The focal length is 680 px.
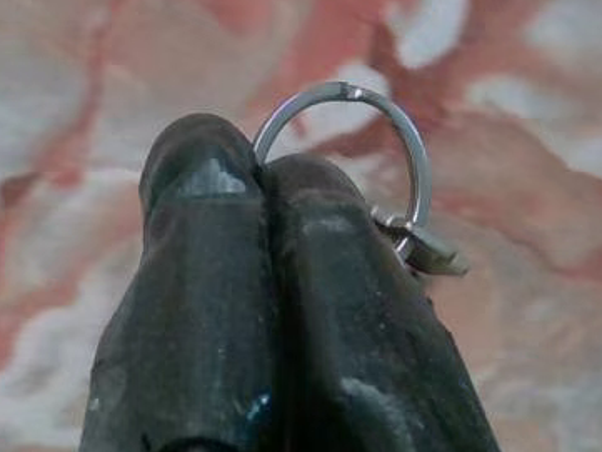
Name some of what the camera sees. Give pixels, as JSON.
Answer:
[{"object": "key ring", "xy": [352, 155]}]

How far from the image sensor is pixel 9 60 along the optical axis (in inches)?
6.91

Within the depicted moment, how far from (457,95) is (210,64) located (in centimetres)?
8.4

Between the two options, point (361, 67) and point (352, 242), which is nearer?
point (352, 242)

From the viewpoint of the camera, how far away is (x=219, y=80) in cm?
19.8

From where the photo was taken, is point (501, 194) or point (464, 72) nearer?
point (464, 72)

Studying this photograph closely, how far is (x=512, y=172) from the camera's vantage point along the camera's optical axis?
0.826ft

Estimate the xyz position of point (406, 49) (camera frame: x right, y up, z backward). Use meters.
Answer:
(0.032, 0.056, -0.212)

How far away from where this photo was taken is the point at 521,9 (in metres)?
0.216

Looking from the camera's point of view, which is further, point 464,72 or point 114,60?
point 464,72

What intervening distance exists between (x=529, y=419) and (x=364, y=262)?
0.307 metres

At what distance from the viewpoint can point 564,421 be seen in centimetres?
35.1

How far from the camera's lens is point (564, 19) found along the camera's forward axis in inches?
8.74

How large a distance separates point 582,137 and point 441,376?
0.702 ft

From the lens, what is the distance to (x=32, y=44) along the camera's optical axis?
175 millimetres

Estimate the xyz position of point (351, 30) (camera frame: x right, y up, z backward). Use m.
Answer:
(0.014, 0.059, -0.202)

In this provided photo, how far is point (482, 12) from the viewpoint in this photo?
8.36 inches

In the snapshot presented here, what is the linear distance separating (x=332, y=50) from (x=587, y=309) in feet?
0.581
